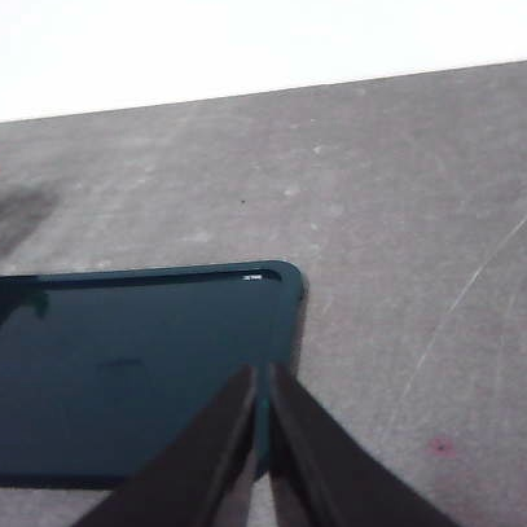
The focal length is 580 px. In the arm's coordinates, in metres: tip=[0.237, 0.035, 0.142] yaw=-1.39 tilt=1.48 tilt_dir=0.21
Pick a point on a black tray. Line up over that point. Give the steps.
Black tray: pixel (80, 372)
Spot straight below the gripper: below the picture
Error right in the picture ~ -0.127 m
Error up in the picture ~ 0.161 m
Picture right, in the arm's axes = (cos(yaw), sin(yaw)) = (cos(-1.39), sin(-1.39)) = (0.180, -0.984)
Picture up, in the arm's axes = (-sin(yaw), cos(yaw)) = (0.984, 0.180)
Move = error right * picture right + error up * picture up = -0.127 * (0.180, -0.984) + 0.161 * (0.984, 0.180) = (0.136, 0.154) m
Target = tip + move = (0.237, 0.035) + (0.136, 0.154) = (0.373, 0.189) m
Length of the move = sqrt(0.136**2 + 0.154**2) = 0.205 m
Lined up before the move (within 0.02 m)? 0.205 >= 0.02, so no
